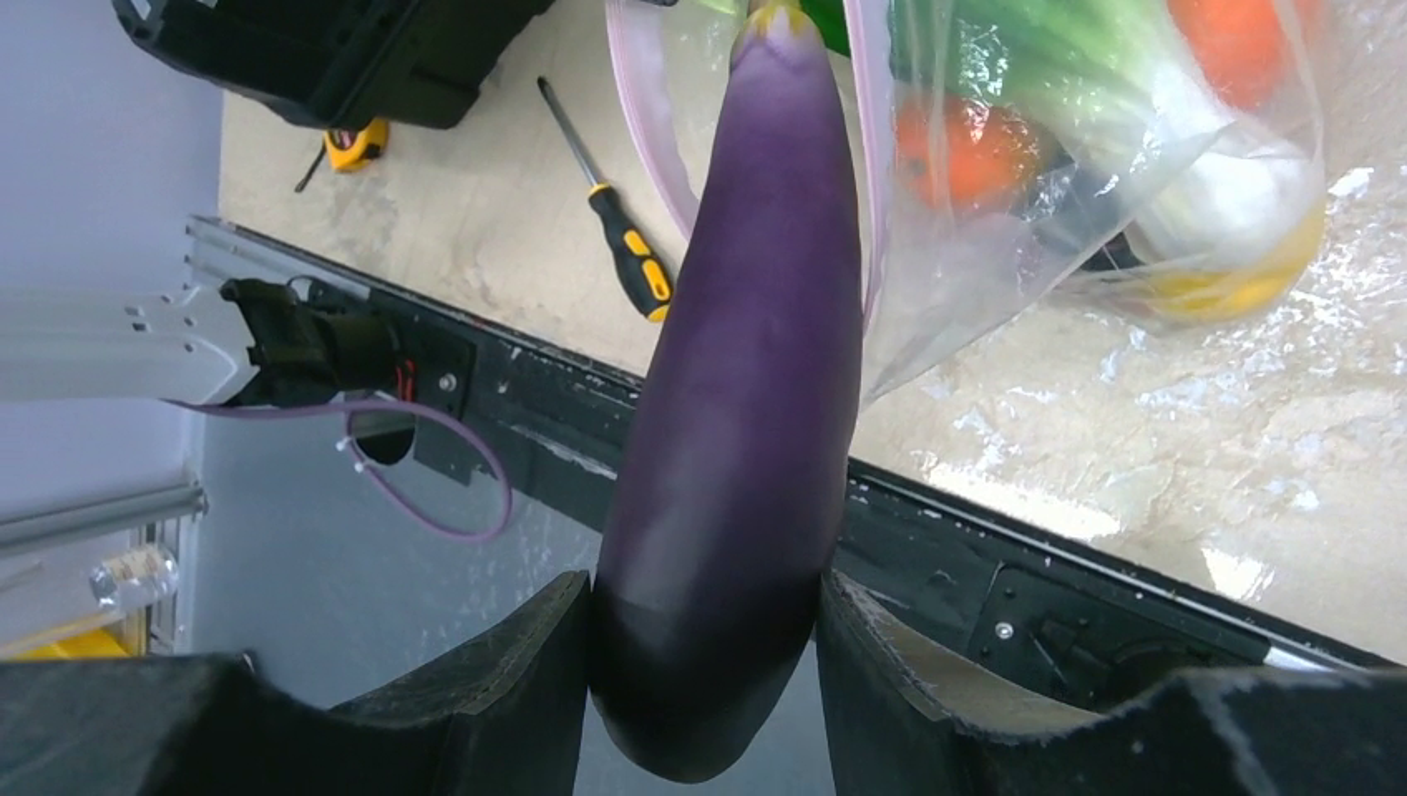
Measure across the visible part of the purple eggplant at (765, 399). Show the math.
Actual size ~ 4.4 cm
Endpoints: (649, 368), (854, 424)
Size in pixels = sqrt((854 - 649)**2 + (424 - 368)**2) = 213 px
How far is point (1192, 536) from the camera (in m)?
0.371
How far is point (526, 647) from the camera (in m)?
0.093
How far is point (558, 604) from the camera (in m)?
0.113
